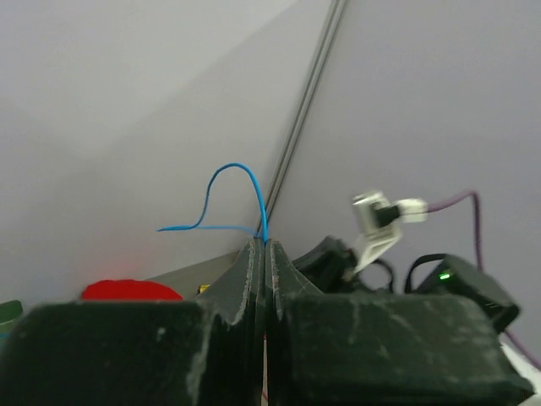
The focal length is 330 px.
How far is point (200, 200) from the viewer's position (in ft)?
2.982

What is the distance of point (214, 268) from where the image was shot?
1055mm

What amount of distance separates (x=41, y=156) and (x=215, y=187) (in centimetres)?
42.2

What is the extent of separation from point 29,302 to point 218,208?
49.9 cm

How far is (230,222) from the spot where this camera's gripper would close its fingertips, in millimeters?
911

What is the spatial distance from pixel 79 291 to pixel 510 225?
97.5cm

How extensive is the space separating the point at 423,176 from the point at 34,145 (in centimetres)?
79.2

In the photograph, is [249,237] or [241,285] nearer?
[241,285]

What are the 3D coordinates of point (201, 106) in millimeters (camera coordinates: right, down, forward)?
(-158, -221, 750)

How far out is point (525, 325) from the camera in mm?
669

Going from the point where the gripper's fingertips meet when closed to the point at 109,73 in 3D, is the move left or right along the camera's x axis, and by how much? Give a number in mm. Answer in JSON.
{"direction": "left", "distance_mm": 285}

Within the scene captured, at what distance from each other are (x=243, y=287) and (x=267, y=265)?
2.0 centimetres

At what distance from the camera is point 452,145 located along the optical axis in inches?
28.37

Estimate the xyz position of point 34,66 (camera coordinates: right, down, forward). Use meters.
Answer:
(-0.367, -0.214, 0.508)

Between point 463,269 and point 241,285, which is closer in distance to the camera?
point 241,285

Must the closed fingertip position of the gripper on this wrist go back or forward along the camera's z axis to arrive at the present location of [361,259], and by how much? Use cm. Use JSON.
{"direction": "forward", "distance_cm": 13.7}

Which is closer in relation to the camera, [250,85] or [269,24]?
[269,24]

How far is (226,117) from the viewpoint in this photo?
32.05 inches

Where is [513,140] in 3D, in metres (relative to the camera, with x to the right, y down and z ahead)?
(0.476, -0.126, 0.645)

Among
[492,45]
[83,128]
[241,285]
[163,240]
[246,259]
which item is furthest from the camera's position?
[163,240]

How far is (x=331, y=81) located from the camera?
90.8 centimetres

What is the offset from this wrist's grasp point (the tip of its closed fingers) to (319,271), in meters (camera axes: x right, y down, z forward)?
(0.044, 0.039, 0.136)

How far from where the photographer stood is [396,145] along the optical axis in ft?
2.642

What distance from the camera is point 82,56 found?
1.783 feet

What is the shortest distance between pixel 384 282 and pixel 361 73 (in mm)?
547

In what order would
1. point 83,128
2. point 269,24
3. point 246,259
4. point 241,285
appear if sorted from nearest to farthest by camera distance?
point 241,285
point 246,259
point 83,128
point 269,24

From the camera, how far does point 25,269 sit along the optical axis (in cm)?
67.6
